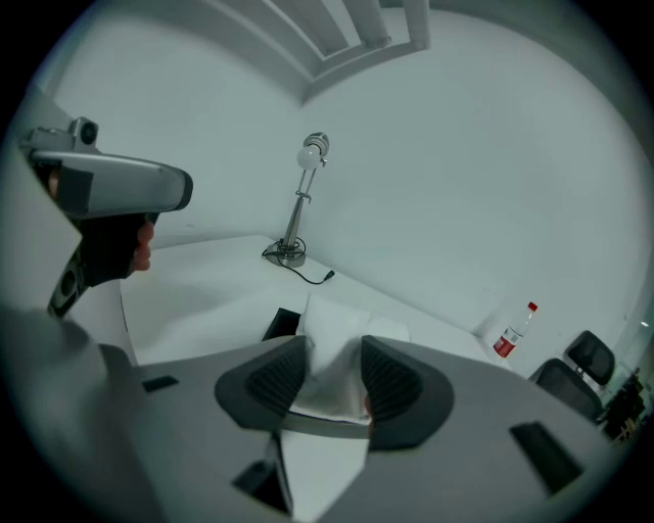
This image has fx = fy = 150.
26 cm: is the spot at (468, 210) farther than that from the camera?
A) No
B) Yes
B
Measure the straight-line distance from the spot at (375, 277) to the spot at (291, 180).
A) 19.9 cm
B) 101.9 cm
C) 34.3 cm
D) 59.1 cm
D
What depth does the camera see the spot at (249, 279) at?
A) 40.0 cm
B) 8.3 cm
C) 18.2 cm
A
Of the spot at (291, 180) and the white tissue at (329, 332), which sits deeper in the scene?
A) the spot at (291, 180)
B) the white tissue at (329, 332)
A
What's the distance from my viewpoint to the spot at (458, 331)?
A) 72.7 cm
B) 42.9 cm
B
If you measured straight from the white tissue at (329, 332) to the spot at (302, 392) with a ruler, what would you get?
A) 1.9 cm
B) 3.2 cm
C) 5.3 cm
C
